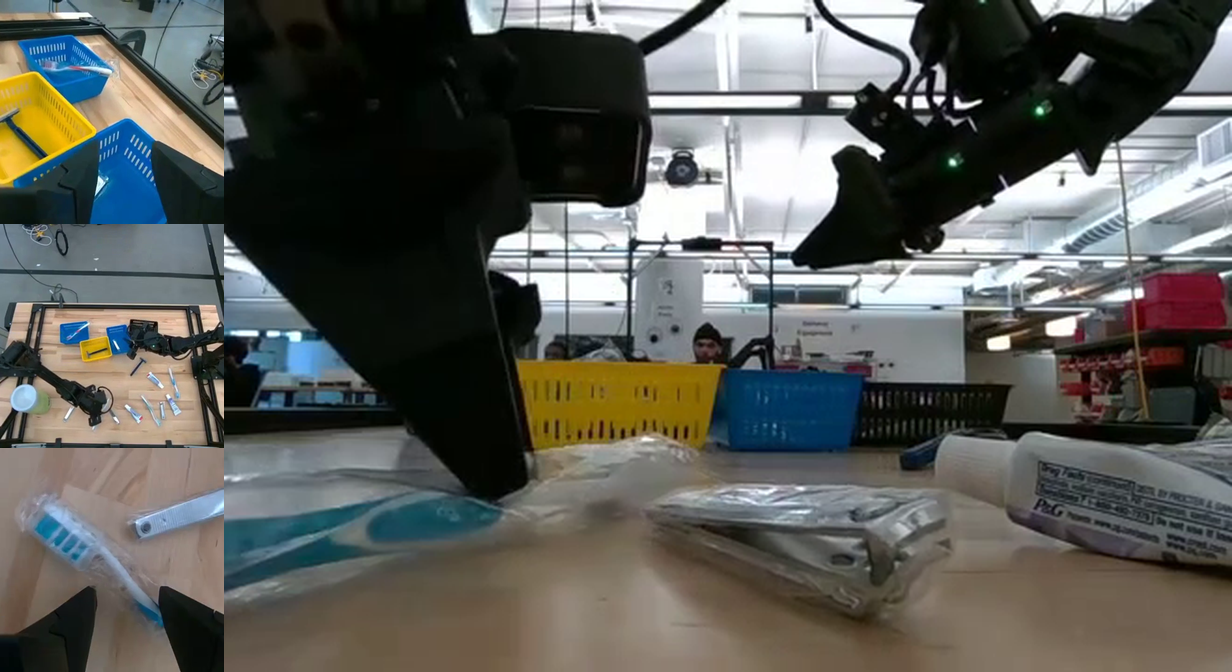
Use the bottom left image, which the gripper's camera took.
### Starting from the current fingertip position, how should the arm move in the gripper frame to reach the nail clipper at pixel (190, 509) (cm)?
3.8 centimetres to the right / 4.4 centimetres up / 2.8 centimetres forward

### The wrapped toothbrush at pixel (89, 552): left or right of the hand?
left

